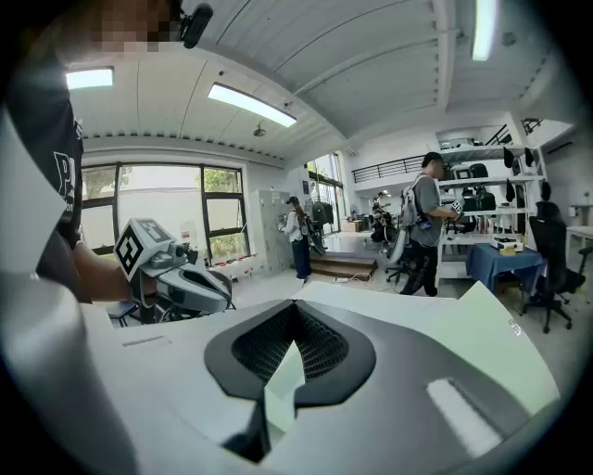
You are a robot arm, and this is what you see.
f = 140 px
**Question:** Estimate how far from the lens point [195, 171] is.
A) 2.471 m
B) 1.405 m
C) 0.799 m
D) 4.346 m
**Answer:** A

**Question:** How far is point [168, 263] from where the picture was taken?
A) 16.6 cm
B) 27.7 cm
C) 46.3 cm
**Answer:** A

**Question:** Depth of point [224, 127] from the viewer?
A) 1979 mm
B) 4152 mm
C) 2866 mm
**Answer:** A

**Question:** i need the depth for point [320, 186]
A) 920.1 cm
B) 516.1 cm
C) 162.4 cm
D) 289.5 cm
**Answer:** B

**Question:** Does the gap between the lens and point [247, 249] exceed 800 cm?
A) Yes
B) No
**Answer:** B

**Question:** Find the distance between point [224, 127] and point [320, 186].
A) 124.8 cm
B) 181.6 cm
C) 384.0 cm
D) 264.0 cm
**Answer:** C

